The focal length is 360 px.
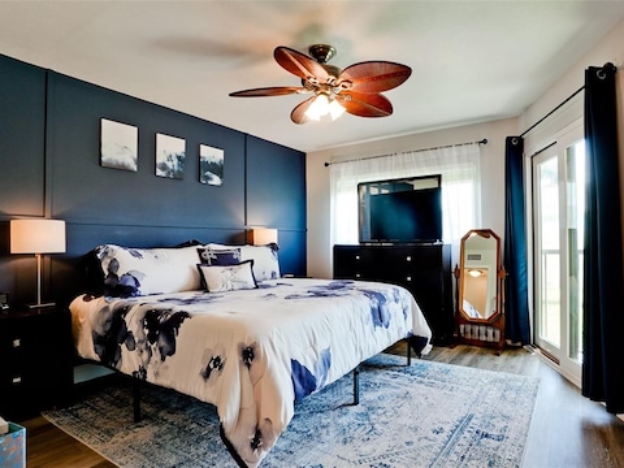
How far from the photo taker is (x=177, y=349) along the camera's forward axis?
204 centimetres

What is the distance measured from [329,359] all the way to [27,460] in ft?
5.29

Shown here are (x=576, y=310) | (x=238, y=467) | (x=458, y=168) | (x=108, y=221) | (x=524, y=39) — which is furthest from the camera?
(x=458, y=168)

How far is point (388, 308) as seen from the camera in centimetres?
275

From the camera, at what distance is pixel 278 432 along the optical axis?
64.2 inches

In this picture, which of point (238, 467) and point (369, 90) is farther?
point (369, 90)

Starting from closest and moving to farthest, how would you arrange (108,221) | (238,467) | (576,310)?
1. (238,467)
2. (576,310)
3. (108,221)

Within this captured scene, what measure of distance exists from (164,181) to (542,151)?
12.1ft

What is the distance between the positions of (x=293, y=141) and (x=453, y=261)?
8.46 ft

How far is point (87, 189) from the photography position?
3.19 meters

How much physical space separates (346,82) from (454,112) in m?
1.85

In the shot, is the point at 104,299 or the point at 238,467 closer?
the point at 238,467

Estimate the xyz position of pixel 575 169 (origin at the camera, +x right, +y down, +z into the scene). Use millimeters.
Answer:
(2122, -519, 2635)

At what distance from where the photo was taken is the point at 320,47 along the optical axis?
2.39m

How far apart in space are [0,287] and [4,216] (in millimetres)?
500

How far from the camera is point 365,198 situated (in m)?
4.64

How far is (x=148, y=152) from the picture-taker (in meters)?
3.59

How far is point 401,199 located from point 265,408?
126 inches

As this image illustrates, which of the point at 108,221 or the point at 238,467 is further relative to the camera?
the point at 108,221

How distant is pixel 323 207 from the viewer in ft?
17.0

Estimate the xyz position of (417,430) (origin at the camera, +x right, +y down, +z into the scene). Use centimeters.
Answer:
(63, 116, 204)

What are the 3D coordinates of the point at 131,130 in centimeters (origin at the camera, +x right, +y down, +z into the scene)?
(-160, -94, 345)

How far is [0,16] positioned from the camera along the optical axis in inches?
91.6
